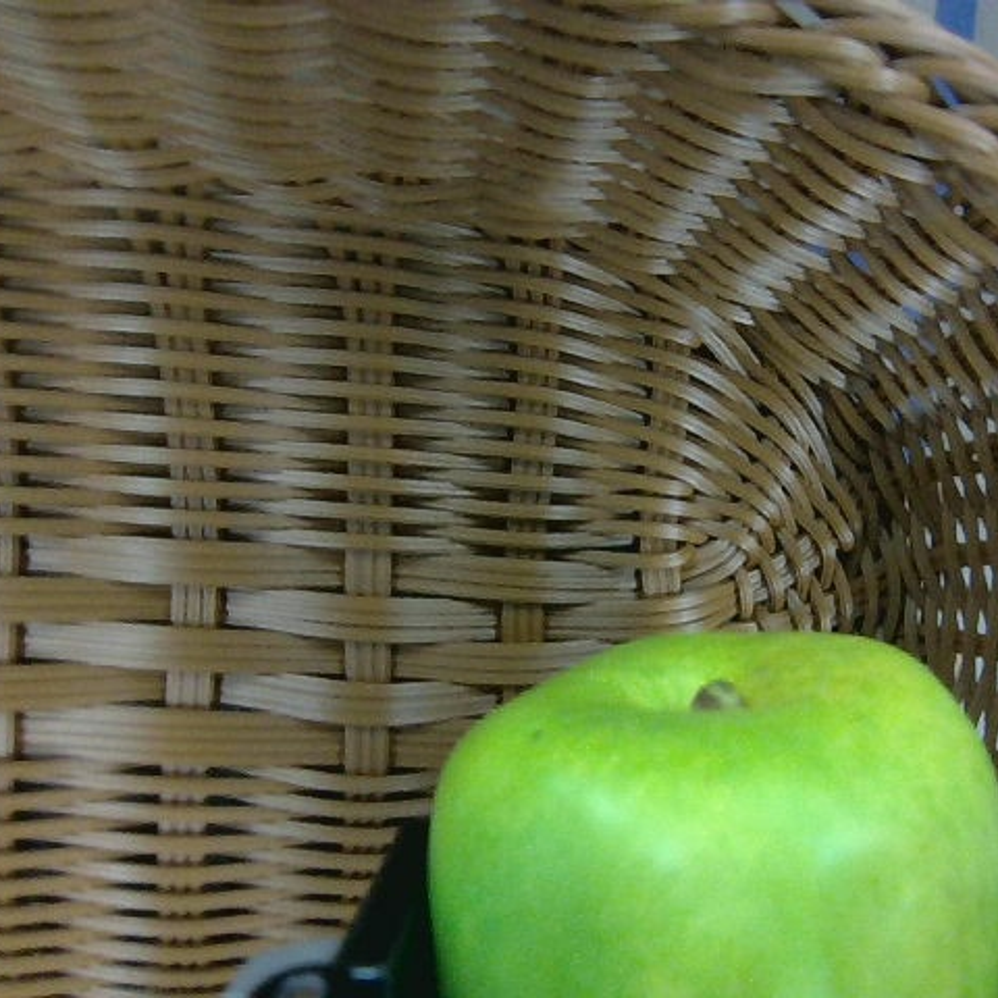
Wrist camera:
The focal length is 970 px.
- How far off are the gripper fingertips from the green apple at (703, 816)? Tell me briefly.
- The green apple at (703, 816) sits 53mm from the gripper's fingertips.
